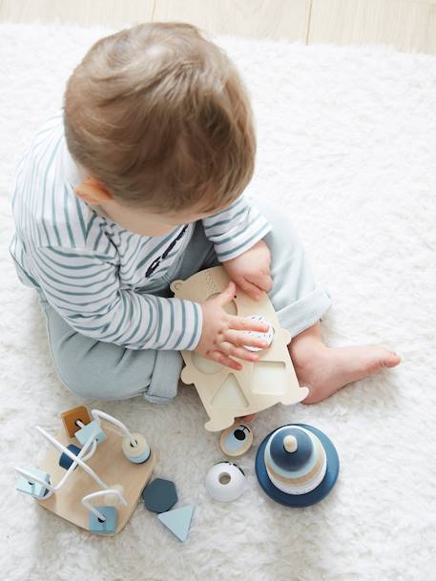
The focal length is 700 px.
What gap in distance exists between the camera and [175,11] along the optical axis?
1.21 meters

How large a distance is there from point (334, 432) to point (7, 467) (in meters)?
0.44

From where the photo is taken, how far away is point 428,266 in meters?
1.03

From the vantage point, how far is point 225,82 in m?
0.58

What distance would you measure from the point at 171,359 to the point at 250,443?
154 millimetres

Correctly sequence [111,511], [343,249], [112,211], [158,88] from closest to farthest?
1. [158,88]
2. [112,211]
3. [111,511]
4. [343,249]

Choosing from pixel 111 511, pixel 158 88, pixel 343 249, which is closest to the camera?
pixel 158 88

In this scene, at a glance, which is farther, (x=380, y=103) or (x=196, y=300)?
(x=380, y=103)

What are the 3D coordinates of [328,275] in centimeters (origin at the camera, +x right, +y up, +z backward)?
(16, 2, -103)

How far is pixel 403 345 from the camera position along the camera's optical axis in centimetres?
99

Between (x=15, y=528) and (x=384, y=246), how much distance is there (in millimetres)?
647

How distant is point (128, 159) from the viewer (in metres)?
0.58

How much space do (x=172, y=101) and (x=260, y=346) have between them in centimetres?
42

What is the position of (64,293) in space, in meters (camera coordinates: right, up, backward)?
(-0.17, 0.00, -0.78)

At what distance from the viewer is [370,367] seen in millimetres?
939

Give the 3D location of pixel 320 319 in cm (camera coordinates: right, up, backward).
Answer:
(15, -4, -100)

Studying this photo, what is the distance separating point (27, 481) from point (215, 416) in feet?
0.81

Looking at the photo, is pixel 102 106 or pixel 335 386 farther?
pixel 335 386

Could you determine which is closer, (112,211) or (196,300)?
(112,211)

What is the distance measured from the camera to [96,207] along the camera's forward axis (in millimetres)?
711

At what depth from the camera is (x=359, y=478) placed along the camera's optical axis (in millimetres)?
914

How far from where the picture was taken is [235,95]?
1.91 ft

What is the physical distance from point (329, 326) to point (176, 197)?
1.50 feet
